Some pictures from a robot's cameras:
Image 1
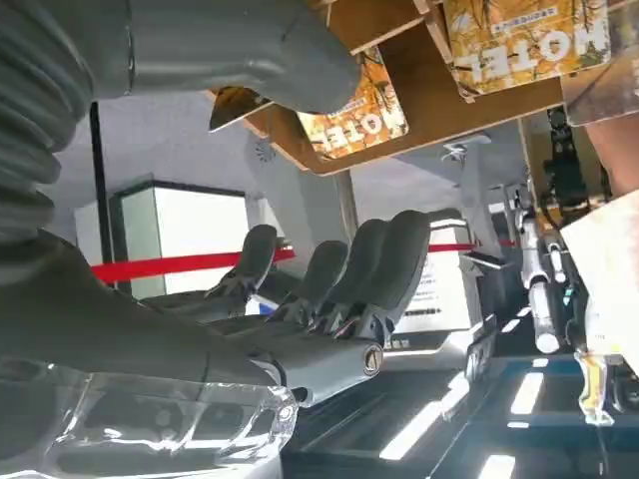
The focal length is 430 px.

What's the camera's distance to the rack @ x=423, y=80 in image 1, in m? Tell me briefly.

About 0.210 m.

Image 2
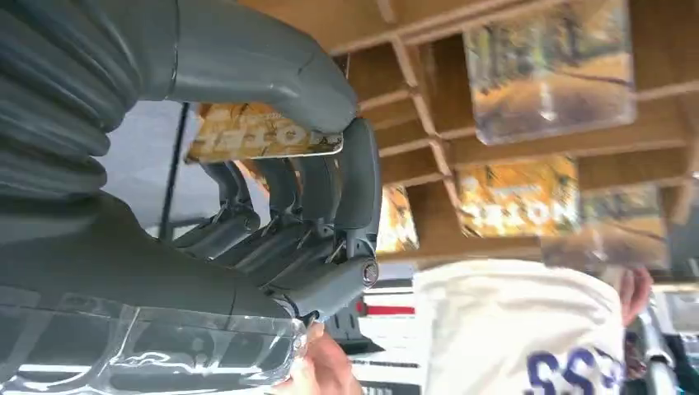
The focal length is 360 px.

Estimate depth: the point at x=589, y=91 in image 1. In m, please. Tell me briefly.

Around 0.168 m.

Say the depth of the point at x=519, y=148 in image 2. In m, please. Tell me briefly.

It's 0.168 m away.

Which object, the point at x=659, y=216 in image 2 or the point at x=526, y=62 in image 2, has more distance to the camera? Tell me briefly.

It's the point at x=659, y=216 in image 2.

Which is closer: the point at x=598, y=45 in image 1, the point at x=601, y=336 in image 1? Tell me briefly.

Should be the point at x=598, y=45 in image 1.

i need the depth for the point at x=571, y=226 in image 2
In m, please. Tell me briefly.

I'd estimate 0.172 m.

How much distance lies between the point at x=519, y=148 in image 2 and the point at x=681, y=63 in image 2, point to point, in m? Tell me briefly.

~0.062 m

